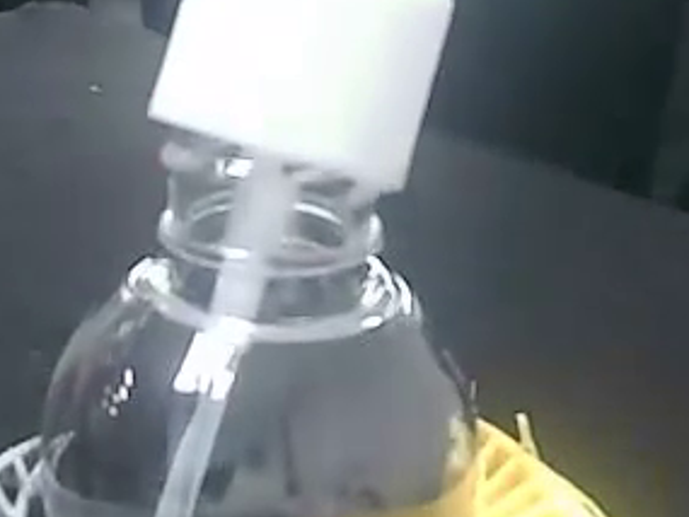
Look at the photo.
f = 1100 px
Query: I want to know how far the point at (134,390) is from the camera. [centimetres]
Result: Around 9 centimetres
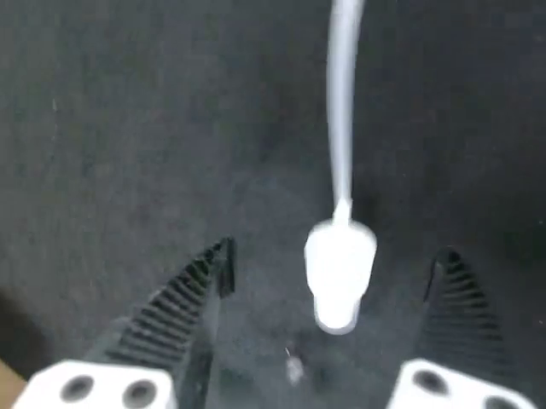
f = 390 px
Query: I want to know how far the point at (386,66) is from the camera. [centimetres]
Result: Around 14 centimetres
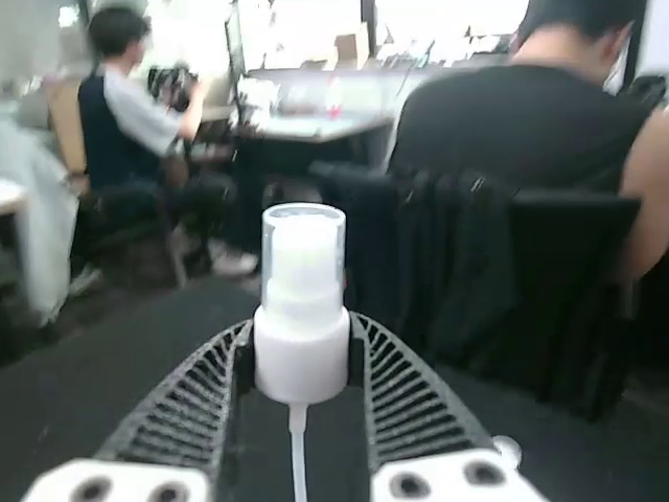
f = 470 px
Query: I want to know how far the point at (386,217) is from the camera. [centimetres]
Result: Around 65 centimetres
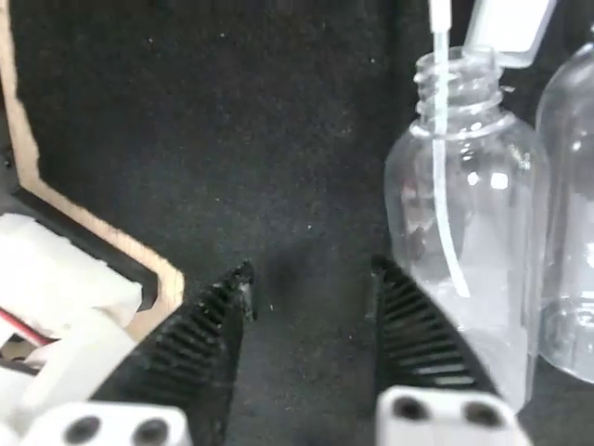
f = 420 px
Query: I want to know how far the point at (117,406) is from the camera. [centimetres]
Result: Around 8 centimetres
